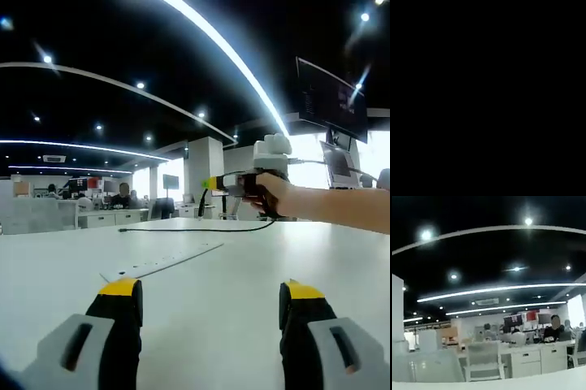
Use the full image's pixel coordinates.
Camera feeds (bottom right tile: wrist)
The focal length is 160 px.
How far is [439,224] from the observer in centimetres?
248.7

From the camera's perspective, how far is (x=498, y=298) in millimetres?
5152

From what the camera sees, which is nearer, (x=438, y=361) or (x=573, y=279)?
(x=438, y=361)

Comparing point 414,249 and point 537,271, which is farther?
point 537,271

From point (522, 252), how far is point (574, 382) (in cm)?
356.7

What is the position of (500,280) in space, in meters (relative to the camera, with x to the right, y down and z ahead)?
(0.373, -0.428, 5.102)

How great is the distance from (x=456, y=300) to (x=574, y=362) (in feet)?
13.253

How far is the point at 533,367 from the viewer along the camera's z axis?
184.4 centimetres

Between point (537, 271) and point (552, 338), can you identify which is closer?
point (552, 338)

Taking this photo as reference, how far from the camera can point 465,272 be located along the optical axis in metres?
4.414

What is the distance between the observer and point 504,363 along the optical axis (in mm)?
1990

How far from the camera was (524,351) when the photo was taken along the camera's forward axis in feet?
6.307

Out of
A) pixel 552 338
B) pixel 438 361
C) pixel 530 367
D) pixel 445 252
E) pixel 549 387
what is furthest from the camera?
pixel 445 252

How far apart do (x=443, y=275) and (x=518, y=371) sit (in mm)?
3399

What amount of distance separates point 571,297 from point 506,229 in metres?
4.469

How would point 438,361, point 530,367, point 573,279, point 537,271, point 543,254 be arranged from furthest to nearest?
point 573,279, point 537,271, point 543,254, point 530,367, point 438,361

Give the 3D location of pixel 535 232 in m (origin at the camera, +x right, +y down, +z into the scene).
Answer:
(0.969, -1.309, 3.000)

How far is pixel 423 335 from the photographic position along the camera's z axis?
2.048 metres

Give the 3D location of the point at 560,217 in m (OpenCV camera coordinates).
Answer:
(1.324, -1.482, 2.457)

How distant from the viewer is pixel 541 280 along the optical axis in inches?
208.35

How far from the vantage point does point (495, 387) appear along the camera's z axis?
55.5 centimetres

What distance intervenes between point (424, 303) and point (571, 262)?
4.852 meters

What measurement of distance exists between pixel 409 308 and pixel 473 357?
394.9 cm
